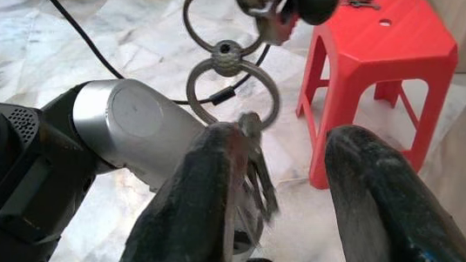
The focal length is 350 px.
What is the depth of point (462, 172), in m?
0.342
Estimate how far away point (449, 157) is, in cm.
37.2
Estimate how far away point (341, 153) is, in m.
0.083
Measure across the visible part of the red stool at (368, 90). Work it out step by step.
Physical span ≈ 36.2 cm
Endpoints: (304, 77), (442, 107)
Span in pixels = √((442 - 304)² + (107 - 77)²) = 141 px
